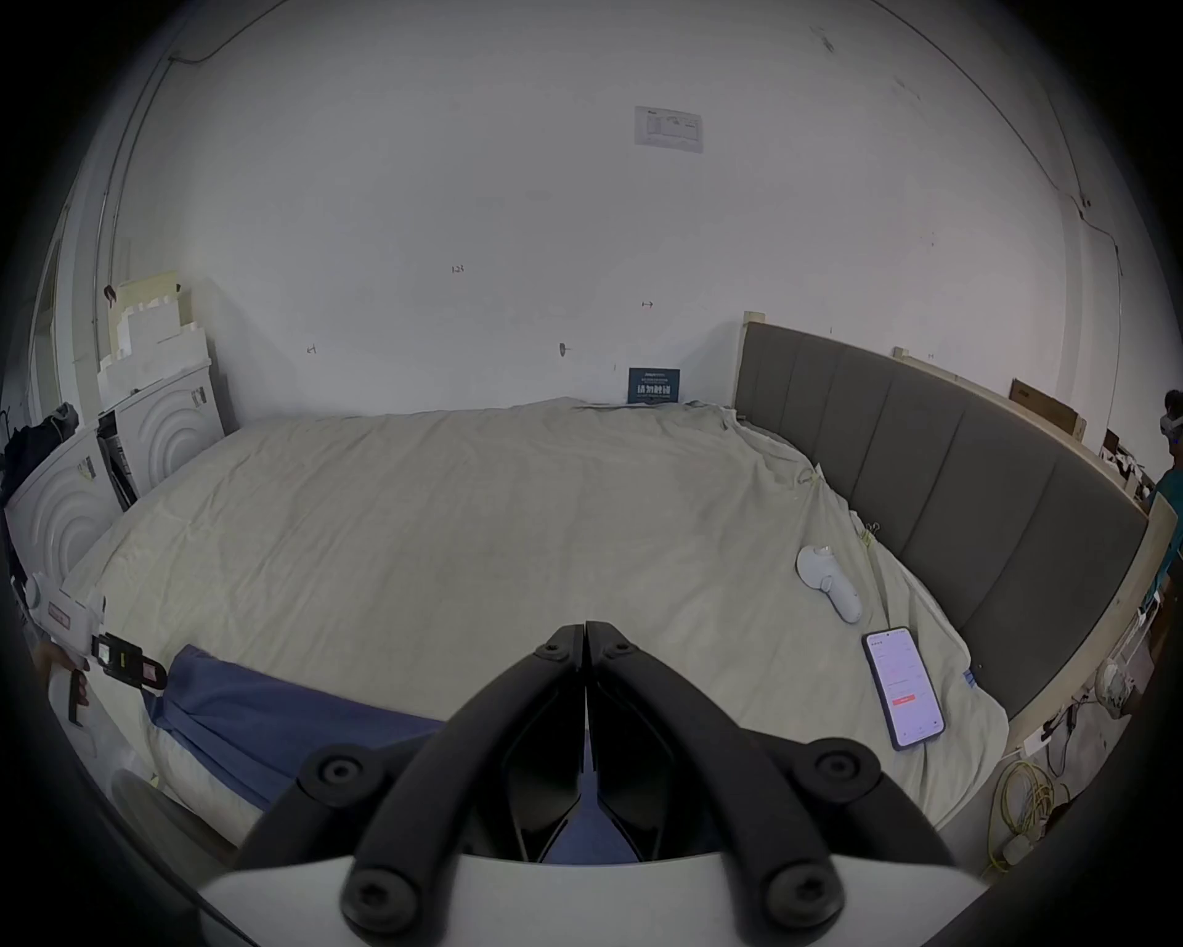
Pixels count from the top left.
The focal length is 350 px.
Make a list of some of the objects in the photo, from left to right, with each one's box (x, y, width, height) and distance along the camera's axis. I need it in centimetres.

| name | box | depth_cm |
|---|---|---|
| dark blue sign | [627, 367, 53, 37] | 115.9 |
| white handheld controller | [796, 546, 66, 78] | 40.9 |

